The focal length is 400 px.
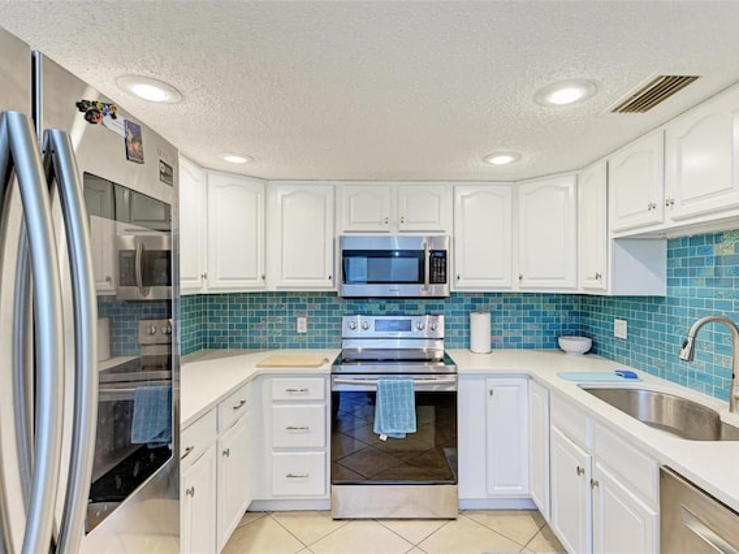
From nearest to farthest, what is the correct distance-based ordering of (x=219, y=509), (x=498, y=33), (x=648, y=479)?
1. (x=498, y=33)
2. (x=648, y=479)
3. (x=219, y=509)

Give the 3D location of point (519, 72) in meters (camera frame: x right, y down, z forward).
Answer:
(0.49, -0.67, 1.27)

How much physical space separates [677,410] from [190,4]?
2411mm

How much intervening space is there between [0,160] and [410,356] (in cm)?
241

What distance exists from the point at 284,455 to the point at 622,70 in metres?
2.50

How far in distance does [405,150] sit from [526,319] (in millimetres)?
1651

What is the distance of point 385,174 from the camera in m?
2.56

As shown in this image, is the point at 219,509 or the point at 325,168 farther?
the point at 325,168

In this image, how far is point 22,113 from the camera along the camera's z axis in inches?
22.1

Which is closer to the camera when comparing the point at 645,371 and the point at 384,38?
the point at 384,38

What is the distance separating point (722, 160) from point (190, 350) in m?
3.04

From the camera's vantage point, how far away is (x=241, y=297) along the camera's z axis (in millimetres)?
3030

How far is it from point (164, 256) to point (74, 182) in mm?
460

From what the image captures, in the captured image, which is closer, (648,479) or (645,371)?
(648,479)

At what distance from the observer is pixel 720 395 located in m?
1.69

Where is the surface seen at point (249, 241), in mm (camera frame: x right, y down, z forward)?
(-786, -235, 2642)

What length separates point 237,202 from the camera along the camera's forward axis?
2.60 metres

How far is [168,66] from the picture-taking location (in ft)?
4.26

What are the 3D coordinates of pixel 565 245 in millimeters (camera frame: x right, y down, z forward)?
(1262, -205, 2488)

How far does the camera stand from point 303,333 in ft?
9.90

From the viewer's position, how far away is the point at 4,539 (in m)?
0.54

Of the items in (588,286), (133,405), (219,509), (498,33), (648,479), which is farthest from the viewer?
(588,286)

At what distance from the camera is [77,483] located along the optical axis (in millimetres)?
560
